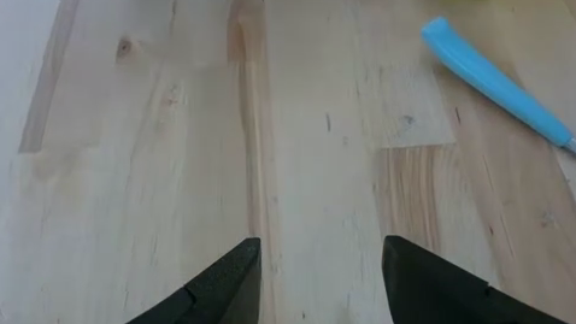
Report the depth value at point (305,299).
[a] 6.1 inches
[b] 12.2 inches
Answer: a
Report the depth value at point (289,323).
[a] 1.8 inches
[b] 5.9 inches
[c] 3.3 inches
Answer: b
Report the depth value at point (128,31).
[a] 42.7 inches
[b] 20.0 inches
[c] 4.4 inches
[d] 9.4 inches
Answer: d
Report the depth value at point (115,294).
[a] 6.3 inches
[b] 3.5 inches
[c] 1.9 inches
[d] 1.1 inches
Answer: a
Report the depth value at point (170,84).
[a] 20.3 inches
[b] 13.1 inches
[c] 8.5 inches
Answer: c
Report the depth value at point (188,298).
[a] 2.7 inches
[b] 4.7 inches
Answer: a
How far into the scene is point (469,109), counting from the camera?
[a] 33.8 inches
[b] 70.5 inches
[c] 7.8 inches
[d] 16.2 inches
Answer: c
